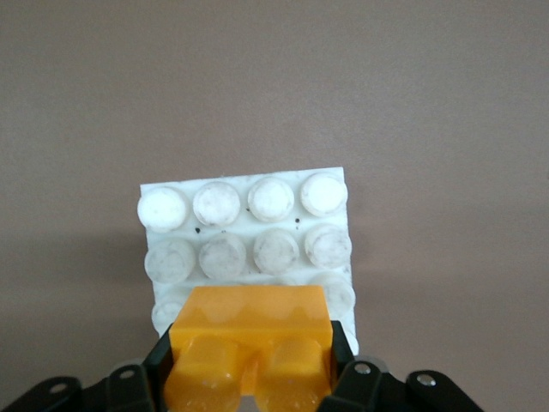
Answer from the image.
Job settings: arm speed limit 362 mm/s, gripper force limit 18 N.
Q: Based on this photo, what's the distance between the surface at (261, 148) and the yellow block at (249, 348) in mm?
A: Roughly 128 millimeters in a straight line.
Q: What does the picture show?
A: A white studded toy brick lies on a plain brownish-grey surface, with an orange-yellow block in front of it between black gripper fingers.
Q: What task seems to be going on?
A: A gripper seems to be holding an orange block over a white studded brick, perhaps to stack it.
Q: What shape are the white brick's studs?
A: Round, like short cylinders
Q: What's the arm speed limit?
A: The arm speed limit is 362 mm/s.
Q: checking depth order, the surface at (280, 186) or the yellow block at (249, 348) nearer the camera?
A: The yellow block at (249, 348) is closer.
